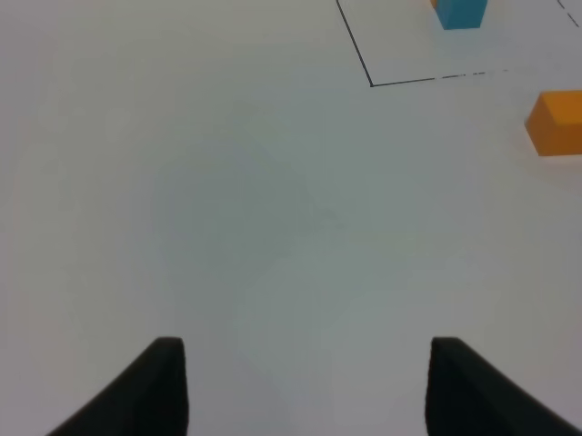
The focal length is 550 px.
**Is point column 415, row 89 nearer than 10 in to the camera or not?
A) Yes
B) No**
B

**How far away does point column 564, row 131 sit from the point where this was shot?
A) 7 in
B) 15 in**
B

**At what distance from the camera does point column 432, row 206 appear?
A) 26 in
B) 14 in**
B

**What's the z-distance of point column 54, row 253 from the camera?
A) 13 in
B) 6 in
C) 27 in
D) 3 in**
A

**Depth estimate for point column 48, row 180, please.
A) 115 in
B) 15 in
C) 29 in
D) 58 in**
B

